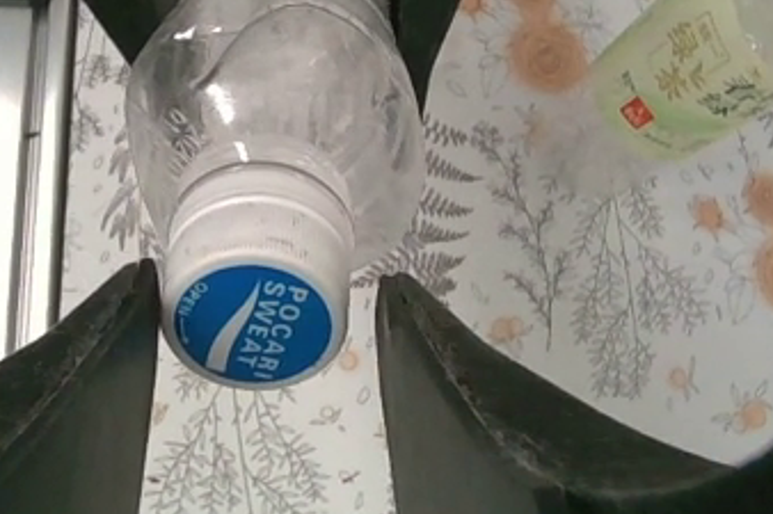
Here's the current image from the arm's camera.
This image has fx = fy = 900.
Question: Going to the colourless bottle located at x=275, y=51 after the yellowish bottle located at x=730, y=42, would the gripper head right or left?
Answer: left

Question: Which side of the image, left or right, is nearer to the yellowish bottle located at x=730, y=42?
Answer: right

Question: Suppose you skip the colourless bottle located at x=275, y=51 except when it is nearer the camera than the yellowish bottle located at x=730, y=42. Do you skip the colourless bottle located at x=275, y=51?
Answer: no

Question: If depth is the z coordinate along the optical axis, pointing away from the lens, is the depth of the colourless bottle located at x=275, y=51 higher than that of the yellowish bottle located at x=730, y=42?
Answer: no

